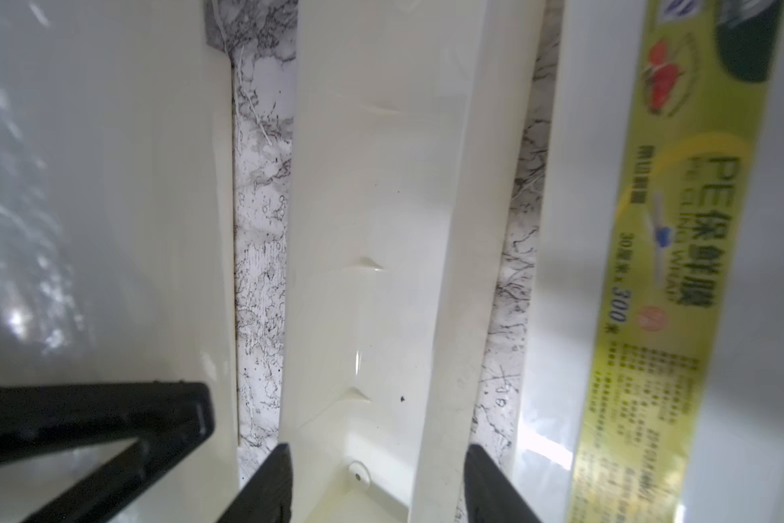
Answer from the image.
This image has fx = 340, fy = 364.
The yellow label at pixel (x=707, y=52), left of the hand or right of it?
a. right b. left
a. right
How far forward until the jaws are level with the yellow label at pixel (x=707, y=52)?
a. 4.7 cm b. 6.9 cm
a. 4.7 cm
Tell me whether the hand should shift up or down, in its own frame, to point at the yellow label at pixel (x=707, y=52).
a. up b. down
a. up
